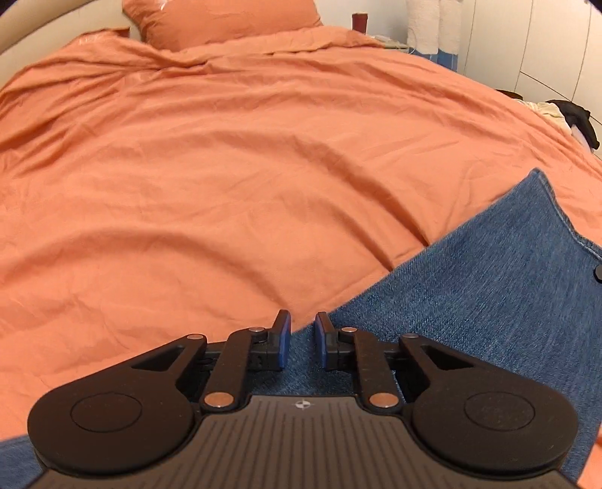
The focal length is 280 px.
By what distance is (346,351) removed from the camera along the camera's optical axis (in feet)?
0.315

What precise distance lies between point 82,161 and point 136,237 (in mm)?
221

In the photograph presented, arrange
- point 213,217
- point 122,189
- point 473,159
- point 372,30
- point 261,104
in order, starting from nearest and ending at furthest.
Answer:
point 213,217 → point 122,189 → point 473,159 → point 261,104 → point 372,30

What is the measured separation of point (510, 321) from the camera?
12.9 cm

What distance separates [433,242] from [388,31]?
192.4cm

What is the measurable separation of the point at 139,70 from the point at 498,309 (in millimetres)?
782

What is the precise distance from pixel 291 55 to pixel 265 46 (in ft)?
0.667

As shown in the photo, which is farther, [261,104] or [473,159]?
[261,104]

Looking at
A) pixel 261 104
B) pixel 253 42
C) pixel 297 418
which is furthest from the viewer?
pixel 253 42

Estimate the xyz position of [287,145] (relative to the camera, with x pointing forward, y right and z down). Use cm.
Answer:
(26.9, -1.4, -10.7)

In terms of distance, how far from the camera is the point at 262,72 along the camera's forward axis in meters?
0.433

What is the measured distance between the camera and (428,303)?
0.462ft

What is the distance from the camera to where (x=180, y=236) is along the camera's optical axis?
195mm

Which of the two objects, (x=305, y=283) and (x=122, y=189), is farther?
(x=122, y=189)

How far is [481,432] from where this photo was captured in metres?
0.041

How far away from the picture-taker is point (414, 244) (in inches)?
7.36

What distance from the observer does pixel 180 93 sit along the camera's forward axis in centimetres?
38.9

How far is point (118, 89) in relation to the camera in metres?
0.458

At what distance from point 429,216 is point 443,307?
0.087 meters

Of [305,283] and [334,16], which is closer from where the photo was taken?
[305,283]

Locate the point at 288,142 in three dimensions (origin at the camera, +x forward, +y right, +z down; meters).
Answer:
(0.271, -0.012, -0.111)

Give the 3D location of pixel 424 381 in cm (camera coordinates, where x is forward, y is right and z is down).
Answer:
(6.7, 3.5, 3.7)

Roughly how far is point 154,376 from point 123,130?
1.331ft
